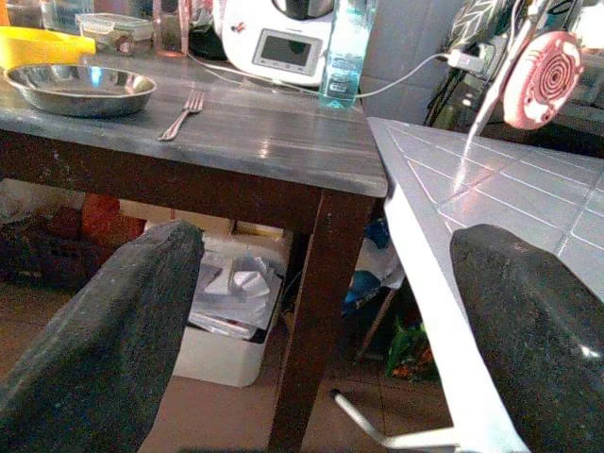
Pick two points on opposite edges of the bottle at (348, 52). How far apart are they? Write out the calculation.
True size ≈ 6.2 cm
Endpoints: (328, 49), (365, 55)
Size in pixels = √((365 - 328)² + (55 - 49)²) = 37 px
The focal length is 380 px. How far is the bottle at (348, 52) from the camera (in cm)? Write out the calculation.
Depth = focal length × true size / size in pixels = 380 × 6.2 / 37 = 63.7 cm
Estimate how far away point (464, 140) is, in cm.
64.4
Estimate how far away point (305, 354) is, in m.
0.570
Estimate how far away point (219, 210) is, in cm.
46.3
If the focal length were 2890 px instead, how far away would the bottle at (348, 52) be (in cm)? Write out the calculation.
Depth = focal length × true size / size in pixels = 2890 × 6.2 / 37 = 484.3 cm
